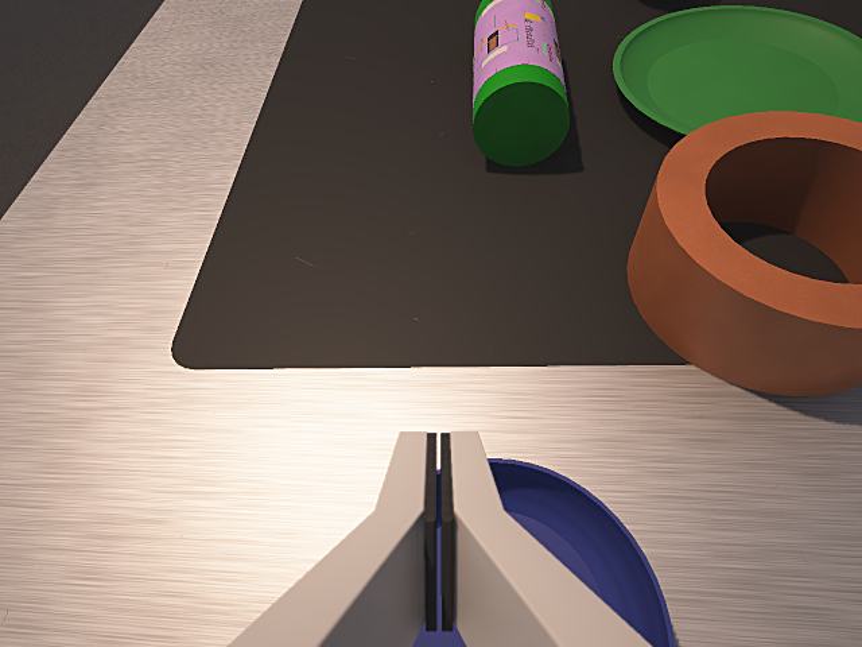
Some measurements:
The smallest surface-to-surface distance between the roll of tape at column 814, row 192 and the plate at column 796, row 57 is 2.1cm.
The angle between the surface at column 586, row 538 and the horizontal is 52 deg.
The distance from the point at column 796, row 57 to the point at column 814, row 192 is 15.4cm.
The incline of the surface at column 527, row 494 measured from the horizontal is 57 deg.
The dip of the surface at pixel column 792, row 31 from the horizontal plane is 28 deg.
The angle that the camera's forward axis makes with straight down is 34 deg.
